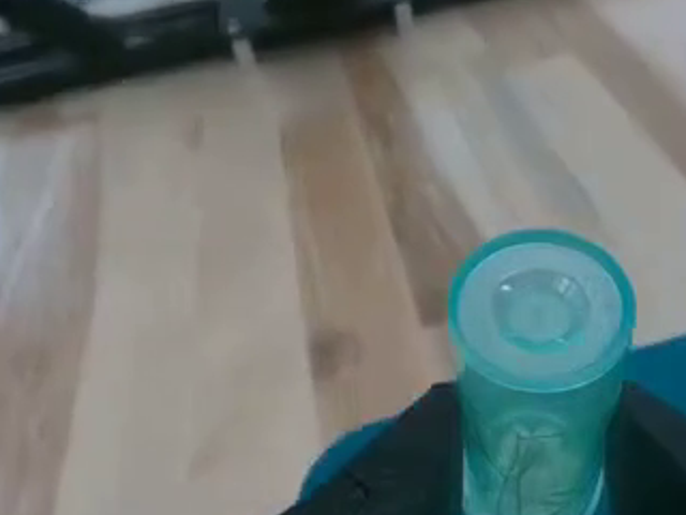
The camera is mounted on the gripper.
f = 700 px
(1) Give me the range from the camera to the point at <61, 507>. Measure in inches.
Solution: 9.5 inches.
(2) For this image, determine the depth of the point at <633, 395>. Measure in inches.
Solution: 3.7 inches.
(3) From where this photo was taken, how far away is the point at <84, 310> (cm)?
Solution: 31.8 centimetres.
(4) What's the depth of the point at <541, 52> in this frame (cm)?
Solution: 41.0 centimetres.
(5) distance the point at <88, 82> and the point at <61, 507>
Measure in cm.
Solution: 33.0 centimetres.
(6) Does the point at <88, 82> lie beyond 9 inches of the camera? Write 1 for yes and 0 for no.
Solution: 1
